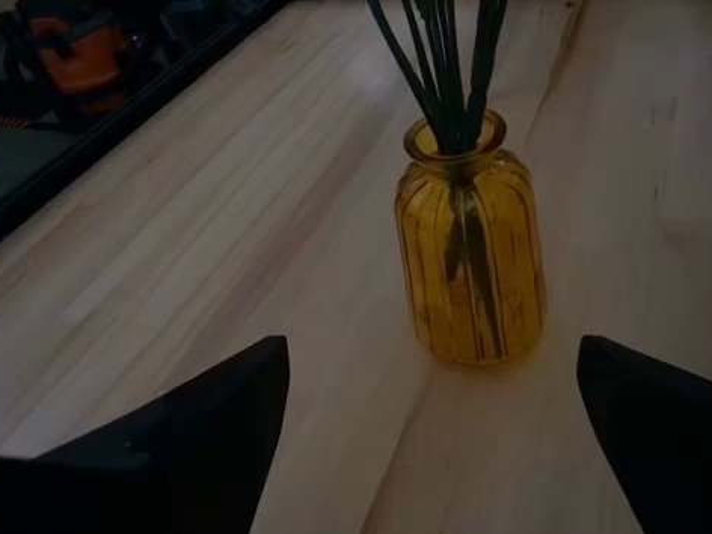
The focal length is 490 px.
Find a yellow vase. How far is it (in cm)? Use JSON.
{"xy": [465, 195], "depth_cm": 18.5}
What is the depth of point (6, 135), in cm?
283.3
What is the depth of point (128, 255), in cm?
35.7
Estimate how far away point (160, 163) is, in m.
0.440
